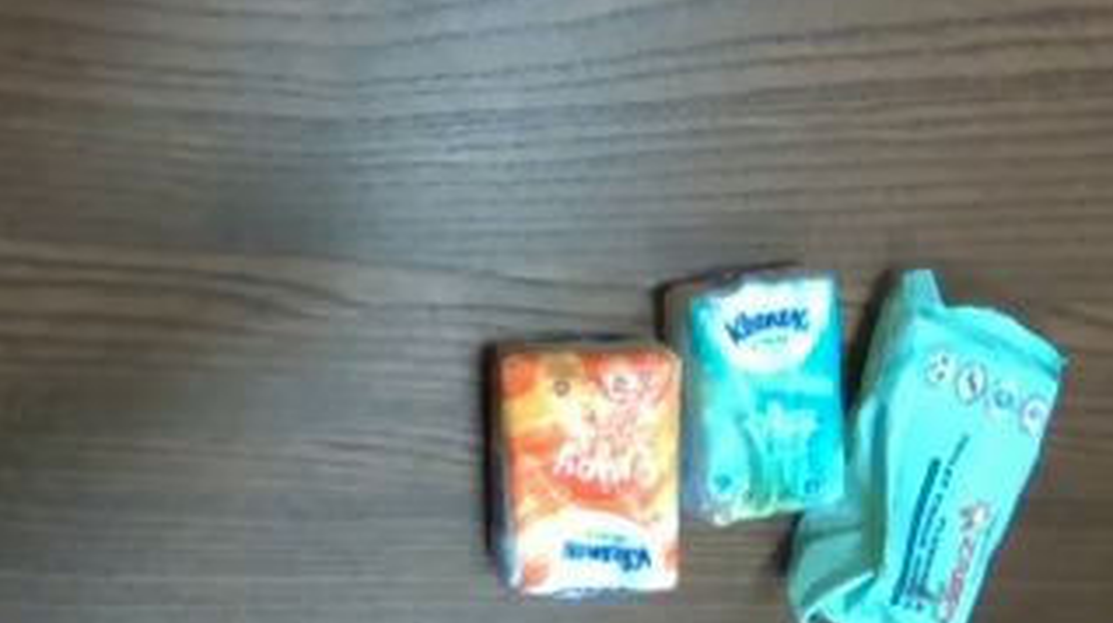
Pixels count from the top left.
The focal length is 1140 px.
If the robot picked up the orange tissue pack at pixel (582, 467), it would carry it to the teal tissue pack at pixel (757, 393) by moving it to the right in the frame.
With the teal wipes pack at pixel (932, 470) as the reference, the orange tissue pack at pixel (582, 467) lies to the left in the picture.
